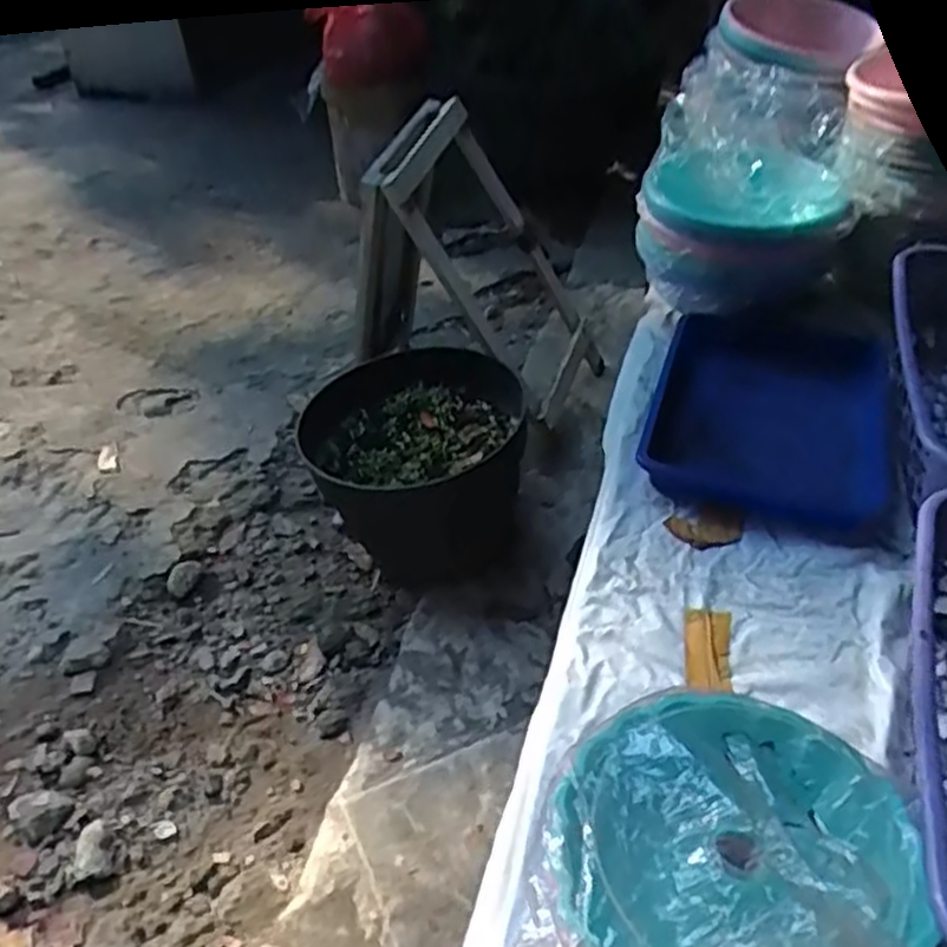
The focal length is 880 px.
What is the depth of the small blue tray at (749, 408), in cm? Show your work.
Edge pixels: (638, 444), (892, 444)
Real size ≈ 30.6 cm
Apparent size = 892 − 638 = 254 px
Depth = focal length × real size ÷ apparent size = 880 × 30.6 ÷ 254 = 106.0 cm
